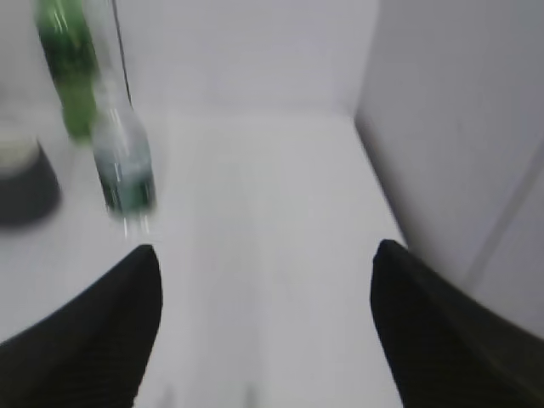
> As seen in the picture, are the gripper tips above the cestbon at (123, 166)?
No.
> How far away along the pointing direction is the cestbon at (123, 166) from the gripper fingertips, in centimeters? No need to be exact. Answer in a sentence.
Depth-wise, along the approach, the cestbon at (123, 166) lies in front of the fingers by 32 centimeters.
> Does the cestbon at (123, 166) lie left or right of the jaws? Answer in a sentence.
The cestbon at (123, 166) lies to the gripper's left.
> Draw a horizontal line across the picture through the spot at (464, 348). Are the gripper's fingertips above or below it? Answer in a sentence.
In the picture, the gripper's fingertips are above the spot at (464, 348).
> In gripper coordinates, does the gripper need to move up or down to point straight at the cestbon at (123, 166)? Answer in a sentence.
For pointing at the cestbon at (123, 166), the required vertical shift in the gripper's own frame is down.
